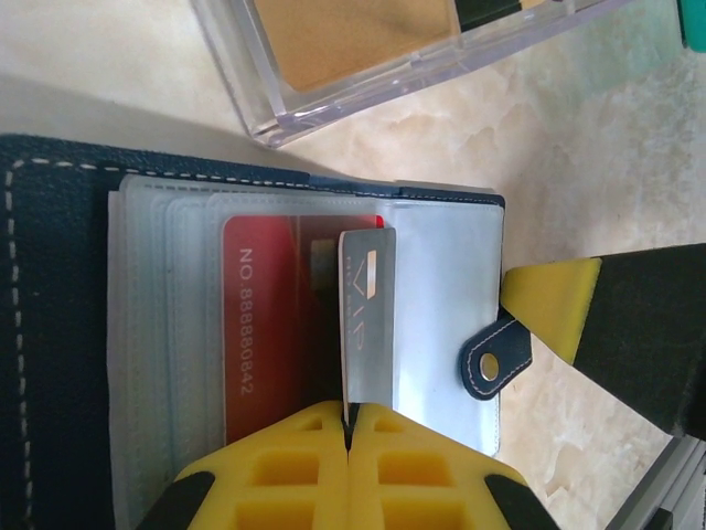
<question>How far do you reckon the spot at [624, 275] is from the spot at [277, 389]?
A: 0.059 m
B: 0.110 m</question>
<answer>B: 0.110 m</answer>
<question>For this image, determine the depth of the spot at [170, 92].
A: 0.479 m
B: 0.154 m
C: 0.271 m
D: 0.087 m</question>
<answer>D: 0.087 m</answer>
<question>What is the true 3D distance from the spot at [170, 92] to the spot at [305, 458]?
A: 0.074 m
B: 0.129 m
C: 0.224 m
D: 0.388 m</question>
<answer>A: 0.074 m</answer>
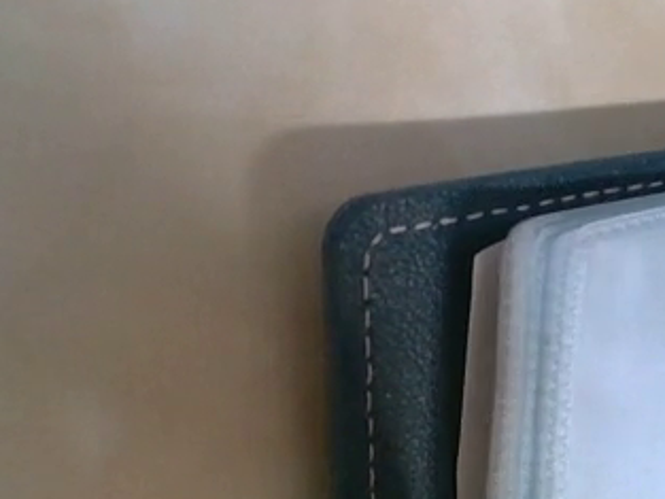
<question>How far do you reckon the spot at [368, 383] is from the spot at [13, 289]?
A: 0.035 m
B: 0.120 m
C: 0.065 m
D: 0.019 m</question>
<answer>A: 0.035 m</answer>
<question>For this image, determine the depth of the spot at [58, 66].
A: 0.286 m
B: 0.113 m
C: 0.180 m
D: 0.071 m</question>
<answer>D: 0.071 m</answer>
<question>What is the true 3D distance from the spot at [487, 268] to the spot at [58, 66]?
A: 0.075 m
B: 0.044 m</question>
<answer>B: 0.044 m</answer>
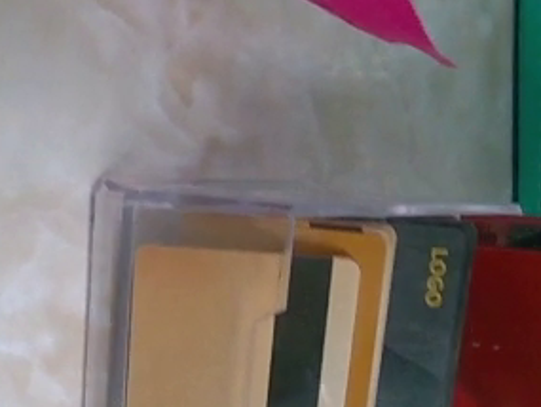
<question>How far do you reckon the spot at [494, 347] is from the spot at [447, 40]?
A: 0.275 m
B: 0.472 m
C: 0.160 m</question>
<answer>C: 0.160 m</answer>
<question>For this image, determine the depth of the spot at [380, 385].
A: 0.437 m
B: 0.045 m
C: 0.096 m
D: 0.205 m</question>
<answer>D: 0.205 m</answer>
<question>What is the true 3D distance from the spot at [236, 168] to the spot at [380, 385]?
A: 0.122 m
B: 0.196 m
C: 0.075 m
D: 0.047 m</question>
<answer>C: 0.075 m</answer>
